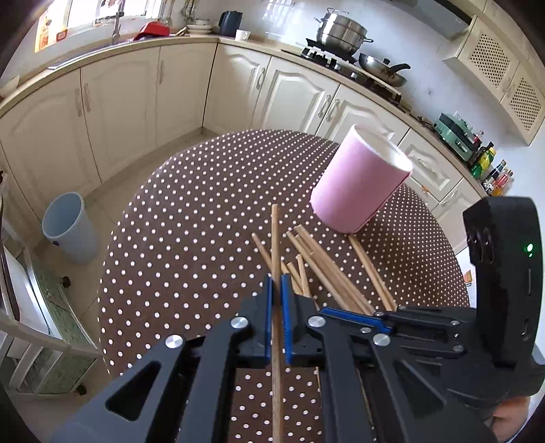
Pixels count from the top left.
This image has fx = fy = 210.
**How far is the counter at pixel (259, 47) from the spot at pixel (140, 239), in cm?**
Estimated: 130.5 cm.

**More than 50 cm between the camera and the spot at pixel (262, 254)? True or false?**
False

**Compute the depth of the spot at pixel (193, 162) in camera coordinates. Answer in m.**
Estimated at 0.284 m.

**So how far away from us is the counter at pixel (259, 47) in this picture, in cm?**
90.8 cm from the camera.

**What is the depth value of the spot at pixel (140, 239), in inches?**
I'd estimate 7.5 in.

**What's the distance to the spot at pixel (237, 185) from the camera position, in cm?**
The depth is 28.2 cm.

